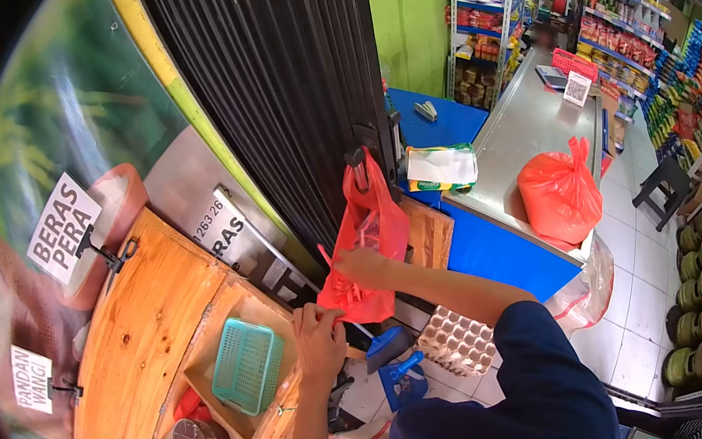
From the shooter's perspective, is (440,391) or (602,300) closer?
(602,300)

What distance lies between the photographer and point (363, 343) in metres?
1.216

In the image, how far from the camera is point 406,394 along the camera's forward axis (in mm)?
1211

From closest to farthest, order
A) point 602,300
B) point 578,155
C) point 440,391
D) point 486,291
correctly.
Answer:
point 486,291, point 578,155, point 602,300, point 440,391

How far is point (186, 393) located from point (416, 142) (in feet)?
4.047

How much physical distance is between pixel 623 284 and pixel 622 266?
0.137 meters

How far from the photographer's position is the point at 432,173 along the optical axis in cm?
71.8

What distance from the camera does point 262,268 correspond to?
3.600 ft

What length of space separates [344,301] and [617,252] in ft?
6.169

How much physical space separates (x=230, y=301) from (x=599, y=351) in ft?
6.126

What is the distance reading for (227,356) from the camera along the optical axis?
0.880m

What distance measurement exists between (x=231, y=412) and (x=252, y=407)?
80 mm

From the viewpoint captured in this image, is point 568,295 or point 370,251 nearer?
point 370,251

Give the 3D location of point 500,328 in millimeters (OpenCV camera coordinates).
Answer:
(210, 153, 332)

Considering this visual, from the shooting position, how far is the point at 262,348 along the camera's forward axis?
2.964 ft

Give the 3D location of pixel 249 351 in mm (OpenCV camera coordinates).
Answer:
(-400, 482, 920)

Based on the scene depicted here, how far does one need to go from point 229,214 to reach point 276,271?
452 mm

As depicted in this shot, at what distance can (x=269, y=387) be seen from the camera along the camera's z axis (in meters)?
0.773

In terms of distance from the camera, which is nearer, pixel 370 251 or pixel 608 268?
pixel 370 251

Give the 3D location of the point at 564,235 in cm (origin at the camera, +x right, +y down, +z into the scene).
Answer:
(52.8, 2.6, 54.4)

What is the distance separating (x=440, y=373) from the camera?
1202 millimetres

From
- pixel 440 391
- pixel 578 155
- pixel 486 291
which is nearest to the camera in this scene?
pixel 486 291

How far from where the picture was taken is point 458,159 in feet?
2.323
